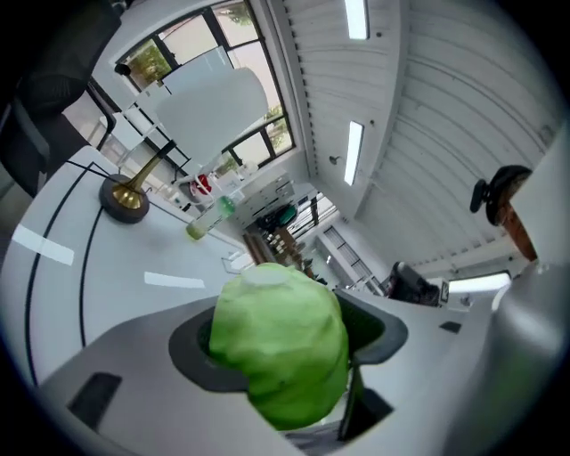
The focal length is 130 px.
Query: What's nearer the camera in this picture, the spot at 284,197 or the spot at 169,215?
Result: The spot at 169,215.
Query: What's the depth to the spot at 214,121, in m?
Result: 0.18 m.
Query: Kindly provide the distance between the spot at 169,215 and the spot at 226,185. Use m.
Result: 2.40 m.
